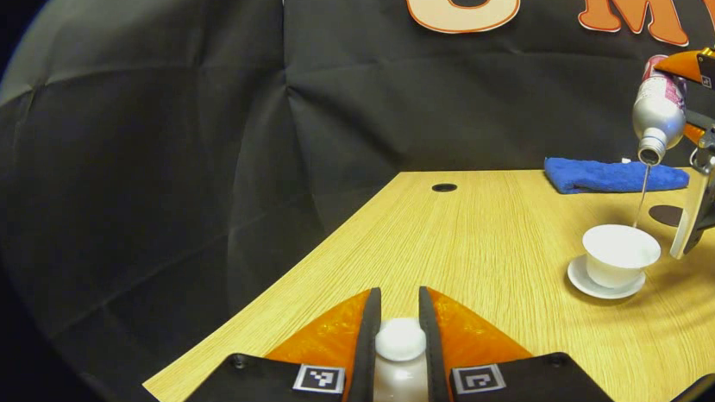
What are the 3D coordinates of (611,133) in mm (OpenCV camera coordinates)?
(622, -178, 445)

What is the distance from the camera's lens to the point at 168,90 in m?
0.355

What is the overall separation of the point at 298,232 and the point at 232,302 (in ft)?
0.926

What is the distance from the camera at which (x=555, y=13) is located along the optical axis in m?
0.361

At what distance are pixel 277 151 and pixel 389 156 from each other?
28.8 centimetres

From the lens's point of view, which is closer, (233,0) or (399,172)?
(233,0)

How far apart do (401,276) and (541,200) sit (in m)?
0.336

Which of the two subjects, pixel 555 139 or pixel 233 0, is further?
pixel 555 139

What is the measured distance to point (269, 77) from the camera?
57.8 centimetres

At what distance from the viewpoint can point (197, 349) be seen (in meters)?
0.196

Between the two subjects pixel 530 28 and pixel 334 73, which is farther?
pixel 334 73

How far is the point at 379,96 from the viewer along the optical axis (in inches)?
25.04

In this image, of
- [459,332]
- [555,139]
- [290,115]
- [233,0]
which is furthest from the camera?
[290,115]

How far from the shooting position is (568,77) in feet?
1.432

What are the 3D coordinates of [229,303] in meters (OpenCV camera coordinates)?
(-0.279, 0.250, 0.512)

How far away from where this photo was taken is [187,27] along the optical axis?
13.32 inches

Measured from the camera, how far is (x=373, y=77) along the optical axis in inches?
24.25

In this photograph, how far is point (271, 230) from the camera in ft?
2.075

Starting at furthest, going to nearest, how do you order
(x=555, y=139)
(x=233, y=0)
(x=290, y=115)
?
(x=290, y=115) > (x=555, y=139) > (x=233, y=0)

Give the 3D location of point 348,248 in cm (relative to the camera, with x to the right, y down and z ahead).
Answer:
(-1.5, 7.8, 40.0)

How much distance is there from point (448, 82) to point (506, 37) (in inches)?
7.64

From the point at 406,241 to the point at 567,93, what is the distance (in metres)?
0.541

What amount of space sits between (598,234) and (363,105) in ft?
1.972
